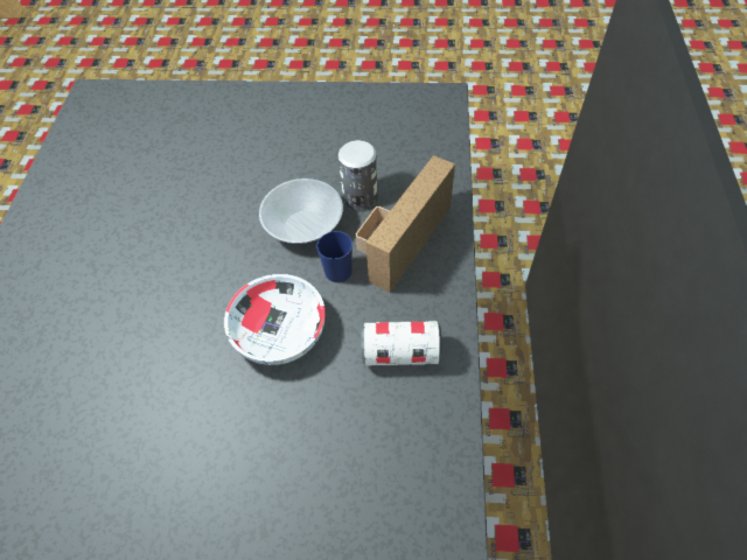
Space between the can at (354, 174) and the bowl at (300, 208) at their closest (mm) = 15
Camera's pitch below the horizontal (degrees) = 56
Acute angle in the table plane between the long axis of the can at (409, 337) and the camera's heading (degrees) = 88
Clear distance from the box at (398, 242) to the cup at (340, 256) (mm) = 30
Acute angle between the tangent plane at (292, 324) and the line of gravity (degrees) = 90
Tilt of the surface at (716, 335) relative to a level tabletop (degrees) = 90
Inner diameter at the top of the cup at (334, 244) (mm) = 57
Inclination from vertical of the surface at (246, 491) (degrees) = 90
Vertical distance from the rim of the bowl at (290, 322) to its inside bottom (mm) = 47
